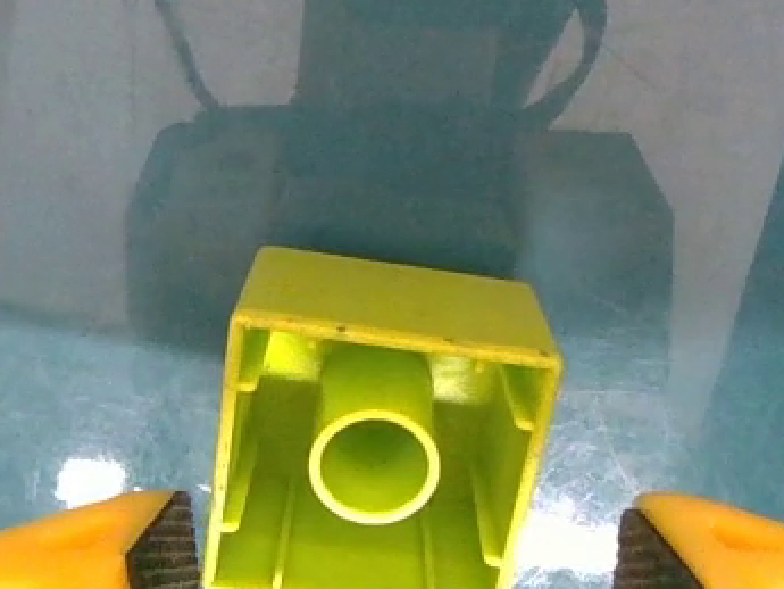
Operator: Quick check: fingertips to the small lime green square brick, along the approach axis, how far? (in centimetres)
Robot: The small lime green square brick is 0.5 centimeters ahead.
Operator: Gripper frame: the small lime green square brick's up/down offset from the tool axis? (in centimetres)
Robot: 1.5 centimeters up in the wrist view.
